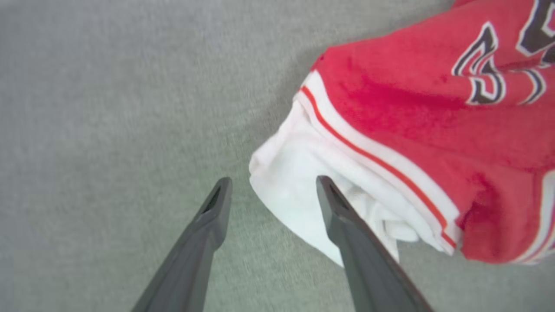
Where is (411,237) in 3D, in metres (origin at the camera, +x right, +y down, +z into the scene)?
(0.099, 0.063, 0.152)

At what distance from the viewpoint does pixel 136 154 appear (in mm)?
167

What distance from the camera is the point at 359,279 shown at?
0.063 m

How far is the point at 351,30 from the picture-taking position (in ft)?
0.584

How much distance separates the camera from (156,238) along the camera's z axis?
161 millimetres

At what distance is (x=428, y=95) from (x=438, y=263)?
0.418ft

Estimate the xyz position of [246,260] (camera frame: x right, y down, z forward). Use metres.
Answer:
(-0.021, 0.082, 0.158)

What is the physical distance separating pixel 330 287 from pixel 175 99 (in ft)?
0.618

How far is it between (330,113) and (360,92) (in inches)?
1.13

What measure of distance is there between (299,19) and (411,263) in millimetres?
215

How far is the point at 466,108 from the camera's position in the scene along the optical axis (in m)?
0.156

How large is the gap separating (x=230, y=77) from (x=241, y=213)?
0.355 ft

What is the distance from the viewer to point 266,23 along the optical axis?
17.9cm

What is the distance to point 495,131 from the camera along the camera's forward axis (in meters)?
0.151

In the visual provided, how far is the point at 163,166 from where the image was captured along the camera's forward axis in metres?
0.166

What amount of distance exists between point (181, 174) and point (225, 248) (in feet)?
0.214

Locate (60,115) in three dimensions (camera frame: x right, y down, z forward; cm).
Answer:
(-18.2, -3.0, 17.3)

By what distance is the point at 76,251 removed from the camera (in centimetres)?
16.3
